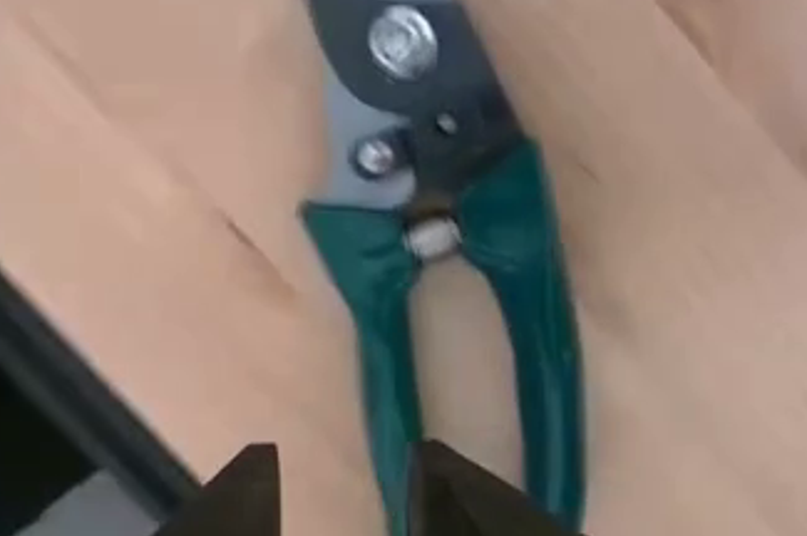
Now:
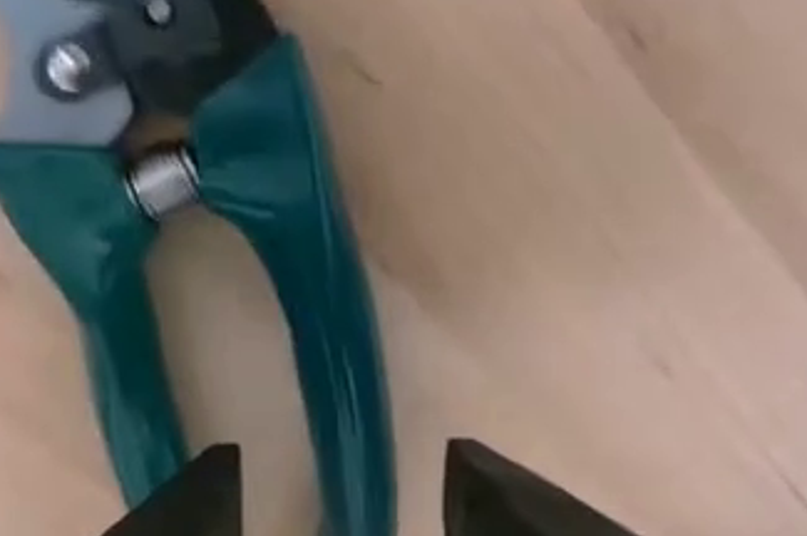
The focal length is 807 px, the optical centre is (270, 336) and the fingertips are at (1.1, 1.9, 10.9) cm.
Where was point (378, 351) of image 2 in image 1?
[581, 374]
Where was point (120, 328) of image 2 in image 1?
[390, 343]
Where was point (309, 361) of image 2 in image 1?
[526, 378]
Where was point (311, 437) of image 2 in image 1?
[523, 438]
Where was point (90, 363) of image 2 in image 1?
[363, 369]
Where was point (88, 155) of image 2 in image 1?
[379, 216]
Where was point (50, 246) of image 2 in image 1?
[345, 279]
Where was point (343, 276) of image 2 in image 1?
[558, 314]
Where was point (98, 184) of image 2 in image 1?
[384, 236]
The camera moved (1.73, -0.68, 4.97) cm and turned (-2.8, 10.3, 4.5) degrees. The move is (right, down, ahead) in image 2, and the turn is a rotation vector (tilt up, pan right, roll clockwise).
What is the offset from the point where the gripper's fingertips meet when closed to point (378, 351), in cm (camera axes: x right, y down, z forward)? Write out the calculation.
In image 1: (581, 374)
Lens distortion: small
With the camera's turn undone = (581, 374) rotated by (2.8, -10.3, -4.5) degrees = (424, 316)
Disparity in x = 424 - 378 = 46 px
Pixels from centre = 424 - 270 = 154 px
Depth = (focal length * move right - pixels from centre * move ahead) / disparity = (807 * 1.73 - 154 * 4.97) / 46 = (1396.11 - 765.38) / 46 = 630.73 / 46 = 13.7 cm
Right of the camera = (x - centre x) * depth / focal length = (378 - 270) * 13.7 / 807 = 1.8 cm
Down from the camera = (y - centre y) * depth / focal length = (351 - 336) * 13.7 / 807 = 0.3 cm
From the fingertips = (right, down, depth) - fingertips = (1.8, 0.3, 13.7) - (1.1, 1.9, 10.9) = (0.7, -1.6, 2.8) cm
Between the fingers? no
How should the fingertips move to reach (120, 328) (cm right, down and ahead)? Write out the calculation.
In image 1: (390, 343)
Lens distortion: small
With the camera's turn undone = (390, 343) rotated by (2.8, -10.3, -4.5) degrees = (243, 300)
Disparity in x = 243 - 120 = 123 px
Pixels from centre = 243 - 270 = -27 px
Depth = (focal length * move right - pixels from centre * move ahead) / disparity = (807 * 1.73 - (-27) * 4.97) / 123 = (1396.11 - (-134.19)) / 123 = 1530.3 / 123 = 12.4 cm
Right of the camera = (x - centre x) * depth / focal length = (120 - 270) * 12.4 / 807 = -2.3 cm
Down from the camera = (y - centre y) * depth / focal length = (328 - 336) * 12.4 / 807 = -0.1 cm
From the fingertips = (right, down, depth) - fingertips = (-2.3, -0.1, 12.4) - (1.1, 1.9, 10.9) = (-3.4, -2.0, 1.5) cm
Between the fingers? no
